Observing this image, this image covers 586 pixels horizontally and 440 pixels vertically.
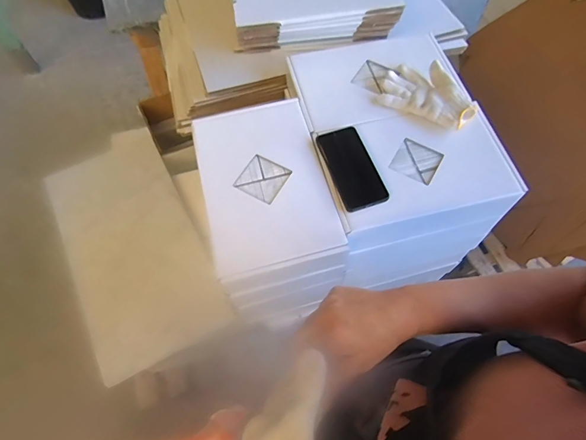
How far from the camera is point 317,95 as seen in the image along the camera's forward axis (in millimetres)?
774

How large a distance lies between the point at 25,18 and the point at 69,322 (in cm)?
171.7

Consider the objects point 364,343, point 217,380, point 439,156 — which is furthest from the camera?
point 217,380

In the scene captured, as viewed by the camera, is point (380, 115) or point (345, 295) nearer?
point (345, 295)

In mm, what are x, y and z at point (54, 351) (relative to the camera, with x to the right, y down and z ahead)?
(-852, 472, 1410)

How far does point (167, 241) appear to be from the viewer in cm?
101.5

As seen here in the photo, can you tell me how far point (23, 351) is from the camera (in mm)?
1416

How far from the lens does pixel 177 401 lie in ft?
4.09

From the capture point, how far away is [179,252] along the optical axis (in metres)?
0.99

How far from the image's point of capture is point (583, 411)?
0.738ft

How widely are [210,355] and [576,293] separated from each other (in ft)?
3.44

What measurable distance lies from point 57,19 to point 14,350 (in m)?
1.82

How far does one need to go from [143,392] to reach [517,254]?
1361 mm

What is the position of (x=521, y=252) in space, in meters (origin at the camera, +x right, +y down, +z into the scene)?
(0.827, 0.117, 1.362)

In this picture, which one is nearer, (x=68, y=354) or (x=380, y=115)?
(x=380, y=115)

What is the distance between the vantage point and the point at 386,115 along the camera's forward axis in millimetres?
750

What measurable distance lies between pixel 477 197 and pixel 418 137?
0.512 feet

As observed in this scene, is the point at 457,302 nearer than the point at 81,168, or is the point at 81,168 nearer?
the point at 457,302

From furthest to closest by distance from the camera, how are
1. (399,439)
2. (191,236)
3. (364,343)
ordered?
(191,236), (364,343), (399,439)

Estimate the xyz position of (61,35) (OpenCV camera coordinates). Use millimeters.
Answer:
(-1323, -1054, 2256)

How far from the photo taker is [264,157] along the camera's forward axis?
722 mm

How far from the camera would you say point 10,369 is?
1402 mm

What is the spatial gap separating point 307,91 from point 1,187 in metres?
1.58
